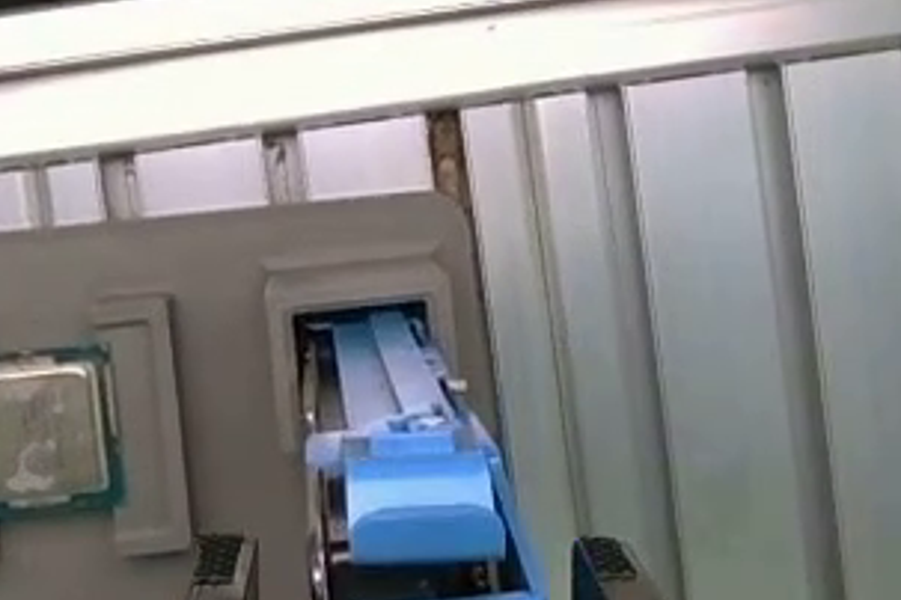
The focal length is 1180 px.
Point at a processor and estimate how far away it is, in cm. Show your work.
Location: (31, 432)
Opposite edges: (26, 353), (44, 510)
Span in the image = √((44 - 26)² + (510 - 353)²) = 158 px
Actual span ≈ 3.6 cm
Distance from the camera = focal length × actual span / span in the image = 1180 × 3.6 / 158 = 26.9 cm
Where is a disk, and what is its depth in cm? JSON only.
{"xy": [408, 396], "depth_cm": 17.6}
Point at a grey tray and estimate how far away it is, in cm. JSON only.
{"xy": [179, 259], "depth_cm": 27.6}
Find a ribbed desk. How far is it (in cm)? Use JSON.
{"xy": [896, 289], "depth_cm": 29.0}
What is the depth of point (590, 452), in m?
0.288
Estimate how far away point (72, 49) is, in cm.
28.2
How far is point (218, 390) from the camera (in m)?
0.274
